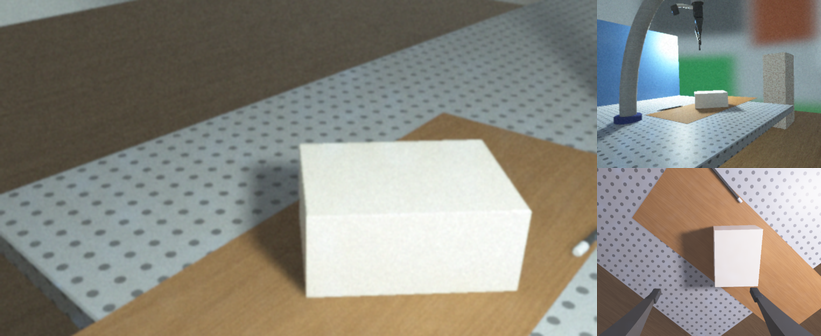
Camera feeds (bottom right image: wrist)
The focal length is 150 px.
Is the pencil at pixel (x=726, y=184) higher or lower than the gripper's aim point in the wrist camera, and by what distance, in cm?
up: 14.4 centimetres
Would the gripper have to move left or right to meet the pencil at pixel (x=726, y=184)?
right
Distance between end-effector fingertips and the box at pixel (x=737, y=255), in cm?
22.2 centimetres
